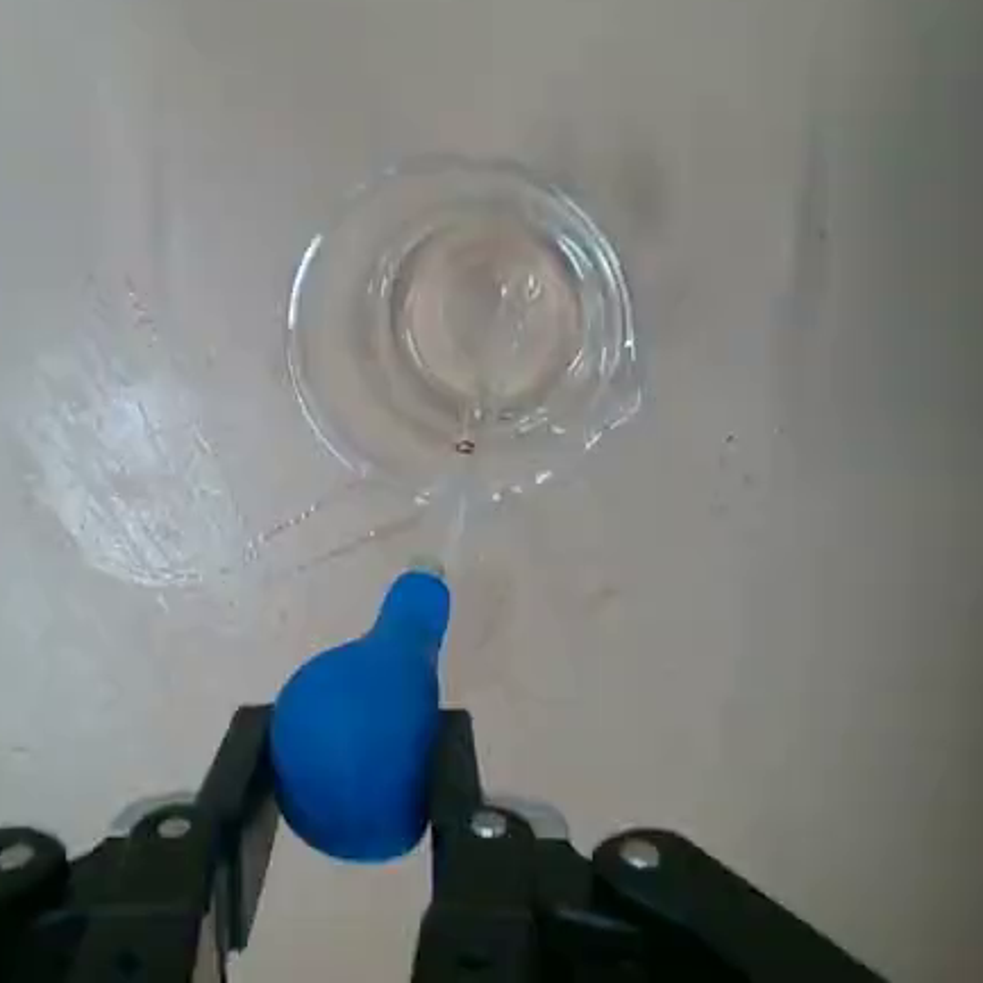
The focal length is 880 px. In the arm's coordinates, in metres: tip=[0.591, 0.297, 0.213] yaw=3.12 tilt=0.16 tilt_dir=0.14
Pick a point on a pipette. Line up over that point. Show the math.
Pipette: at (359, 727)
Spot straight below the gripper: (356, 749)
Error right in the image ≈ 0.005 m
Error up in the image ≈ 0.014 m
Image right, in the arm's axes = (cos(yaw), sin(yaw)) = (cos(3.12), sin(3.12)) = (-1.000, 0.022)
Image up, in the arm's axes = (-sin(yaw), cos(yaw)) = (-0.022, -1.000)
Move = error right * image right + error up * image up = 0.005 * (-1.000, 0.022) + 0.014 * (-0.022, -1.000) = (-0.005, -0.014) m
New position = tip + move = (0.591, 0.297) + (-0.005, -0.014) = (0.586, 0.283) m
Distance to move = sqrt((-0.005)^2 + (-0.014)^2) = 0.015 m
Lined up before moving (within 0.02 m)? 0.015 < 0.02, so yes
